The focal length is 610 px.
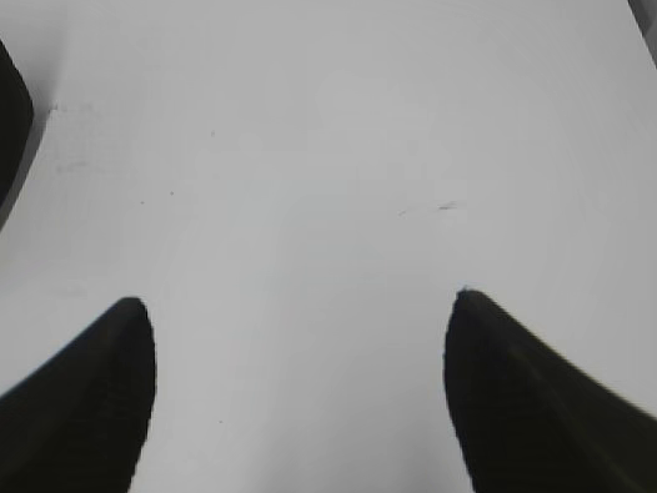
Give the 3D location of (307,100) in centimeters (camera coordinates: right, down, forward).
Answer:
(-1.5, -10.9, 45.4)

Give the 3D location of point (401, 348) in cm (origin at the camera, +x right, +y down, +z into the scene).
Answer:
(4.2, 5.9, 35.8)

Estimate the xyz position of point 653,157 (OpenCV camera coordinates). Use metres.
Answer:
(0.225, -0.062, 0.433)

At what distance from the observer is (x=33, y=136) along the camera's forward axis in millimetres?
431

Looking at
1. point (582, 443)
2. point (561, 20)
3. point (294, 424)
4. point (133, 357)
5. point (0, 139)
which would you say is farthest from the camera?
point (561, 20)

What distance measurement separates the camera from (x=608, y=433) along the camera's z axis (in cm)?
7.6

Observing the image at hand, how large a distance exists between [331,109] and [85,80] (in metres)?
0.190

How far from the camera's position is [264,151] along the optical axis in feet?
1.408

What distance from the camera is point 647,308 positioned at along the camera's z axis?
1.228ft

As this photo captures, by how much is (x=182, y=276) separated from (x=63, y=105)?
0.177 metres

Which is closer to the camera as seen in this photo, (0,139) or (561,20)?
(0,139)

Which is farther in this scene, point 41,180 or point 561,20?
point 561,20

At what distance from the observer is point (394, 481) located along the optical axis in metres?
0.322

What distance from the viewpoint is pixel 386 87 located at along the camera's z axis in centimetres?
46.2

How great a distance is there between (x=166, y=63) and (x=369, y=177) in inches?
7.45

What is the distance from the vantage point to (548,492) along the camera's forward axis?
8.2cm

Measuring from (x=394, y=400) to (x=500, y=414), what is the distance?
0.252 meters

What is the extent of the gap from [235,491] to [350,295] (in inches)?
4.93

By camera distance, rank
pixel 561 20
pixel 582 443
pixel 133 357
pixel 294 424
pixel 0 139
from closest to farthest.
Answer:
1. pixel 582 443
2. pixel 133 357
3. pixel 294 424
4. pixel 0 139
5. pixel 561 20

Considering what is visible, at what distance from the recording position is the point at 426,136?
1.439 feet

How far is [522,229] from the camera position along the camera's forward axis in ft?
1.315

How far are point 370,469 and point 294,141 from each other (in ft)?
0.736

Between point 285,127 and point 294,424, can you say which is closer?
point 294,424
